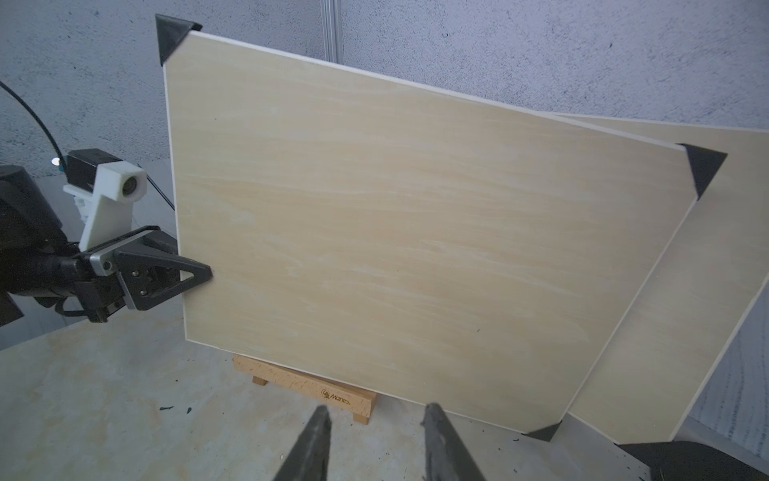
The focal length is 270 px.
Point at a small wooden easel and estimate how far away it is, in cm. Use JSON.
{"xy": [351, 398], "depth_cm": 31.6}
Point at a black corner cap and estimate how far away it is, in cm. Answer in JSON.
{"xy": [174, 29], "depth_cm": 20.6}
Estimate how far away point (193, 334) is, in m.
0.331
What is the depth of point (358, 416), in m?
0.326
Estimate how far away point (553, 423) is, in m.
0.303
